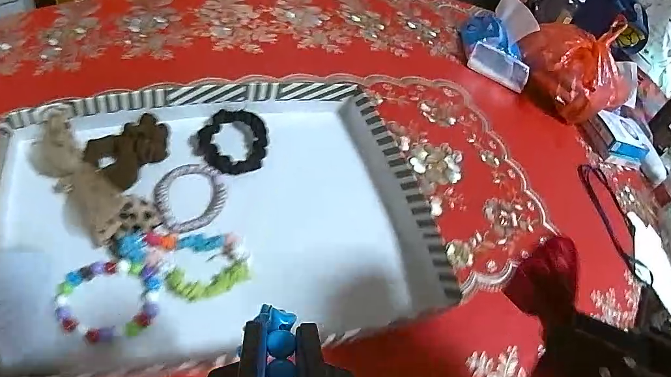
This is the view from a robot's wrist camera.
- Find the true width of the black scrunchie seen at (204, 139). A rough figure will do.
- The black scrunchie seen at (204, 139) measures 0.06 m across.
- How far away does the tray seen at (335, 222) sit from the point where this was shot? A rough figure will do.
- By my estimate, the tray seen at (335, 222) is 0.32 m from the camera.
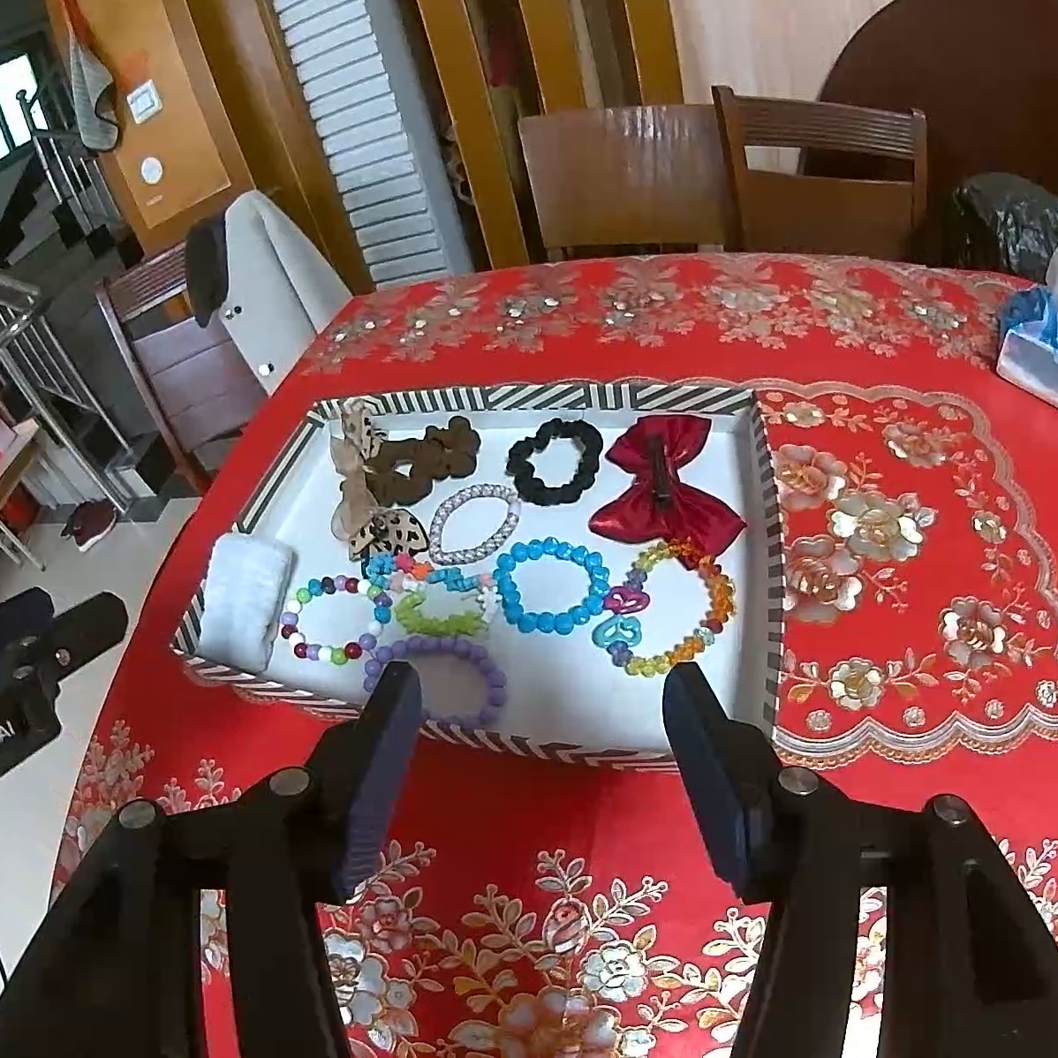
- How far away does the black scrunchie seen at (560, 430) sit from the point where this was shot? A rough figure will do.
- By my estimate, the black scrunchie seen at (560, 430) is 0.36 m from the camera.
